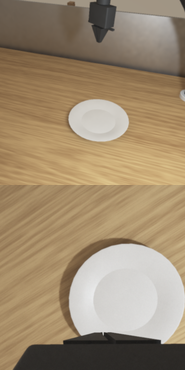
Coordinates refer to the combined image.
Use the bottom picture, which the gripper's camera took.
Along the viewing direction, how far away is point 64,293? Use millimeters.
It's roughly 456 millimeters from the lens.
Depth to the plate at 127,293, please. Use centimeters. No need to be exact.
The plate at 127,293 sits about 45 centimeters away.
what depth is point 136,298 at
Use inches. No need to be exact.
That's 18 inches.
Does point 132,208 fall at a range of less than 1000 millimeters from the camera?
Yes
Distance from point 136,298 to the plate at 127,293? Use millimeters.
Roughly 23 millimeters in a straight line.
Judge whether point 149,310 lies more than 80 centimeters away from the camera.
No
